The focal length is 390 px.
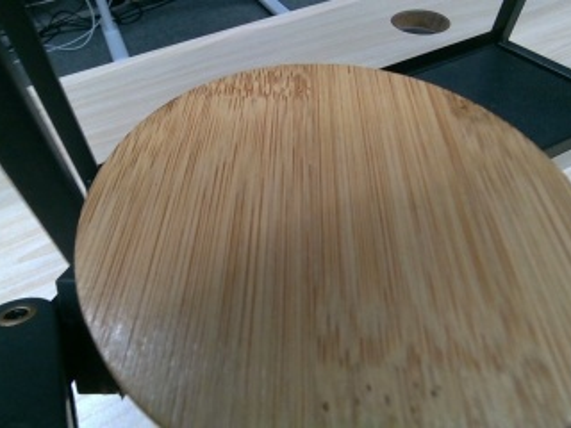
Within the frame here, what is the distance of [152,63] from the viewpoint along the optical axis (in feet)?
1.030

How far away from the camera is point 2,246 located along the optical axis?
0.636 ft

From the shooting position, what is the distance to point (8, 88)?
0.063 m

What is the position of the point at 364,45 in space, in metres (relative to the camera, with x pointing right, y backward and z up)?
(0.065, -0.325, 0.140)

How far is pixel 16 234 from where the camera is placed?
20.0cm

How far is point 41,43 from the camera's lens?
146mm

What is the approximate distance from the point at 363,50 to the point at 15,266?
0.946 ft

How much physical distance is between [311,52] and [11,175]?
0.938 feet

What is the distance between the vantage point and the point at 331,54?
317 millimetres

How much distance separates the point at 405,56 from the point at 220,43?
6.10 inches

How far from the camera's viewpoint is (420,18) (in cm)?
36.5

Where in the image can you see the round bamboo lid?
(345, 248)

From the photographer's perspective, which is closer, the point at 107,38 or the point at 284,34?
the point at 284,34

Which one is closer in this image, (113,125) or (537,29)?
(113,125)

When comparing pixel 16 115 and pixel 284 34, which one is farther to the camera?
pixel 284 34

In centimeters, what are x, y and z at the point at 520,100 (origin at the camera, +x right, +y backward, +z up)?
(14.0, -24.1, 6.8)

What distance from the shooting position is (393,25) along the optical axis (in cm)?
34.6

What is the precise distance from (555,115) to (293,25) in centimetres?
22.2
